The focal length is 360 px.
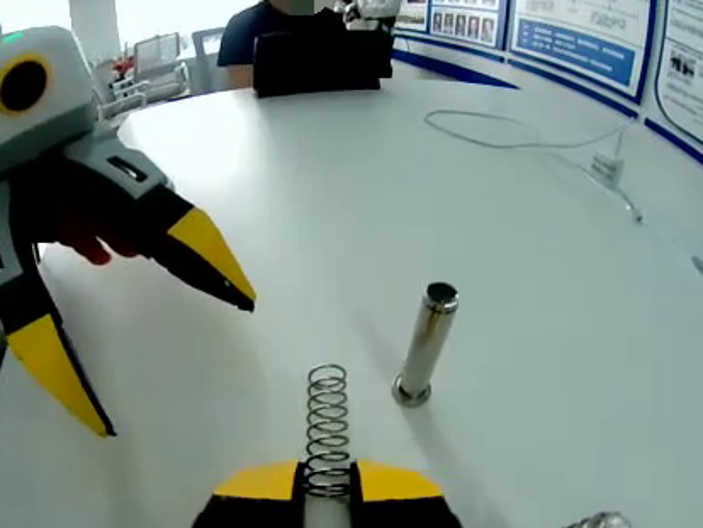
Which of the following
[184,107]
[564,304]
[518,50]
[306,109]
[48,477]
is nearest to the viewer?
[48,477]

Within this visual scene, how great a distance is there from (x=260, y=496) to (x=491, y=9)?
3.304 m

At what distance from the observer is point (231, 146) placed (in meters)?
0.362

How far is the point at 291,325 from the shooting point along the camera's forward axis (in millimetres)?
170

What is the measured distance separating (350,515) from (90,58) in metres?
4.972

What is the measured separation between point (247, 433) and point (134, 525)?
0.200 feet

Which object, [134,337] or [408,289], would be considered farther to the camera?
[408,289]

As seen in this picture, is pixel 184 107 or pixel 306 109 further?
pixel 184 107

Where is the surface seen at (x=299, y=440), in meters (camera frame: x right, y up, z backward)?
(-0.019, -0.068, -0.124)

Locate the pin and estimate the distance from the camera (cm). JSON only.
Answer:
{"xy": [425, 342], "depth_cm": 11.5}

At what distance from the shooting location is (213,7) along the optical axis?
3.182 meters

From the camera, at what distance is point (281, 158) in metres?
0.330

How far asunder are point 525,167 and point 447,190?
0.141 m

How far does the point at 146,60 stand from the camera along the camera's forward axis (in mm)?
2493

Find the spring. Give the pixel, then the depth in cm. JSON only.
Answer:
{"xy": [326, 425], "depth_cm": 13.0}

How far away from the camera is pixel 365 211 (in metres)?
0.255

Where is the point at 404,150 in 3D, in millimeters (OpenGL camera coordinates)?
(57, 120, -360)

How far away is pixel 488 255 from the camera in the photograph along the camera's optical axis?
22.2 centimetres

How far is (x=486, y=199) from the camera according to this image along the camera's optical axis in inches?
11.18
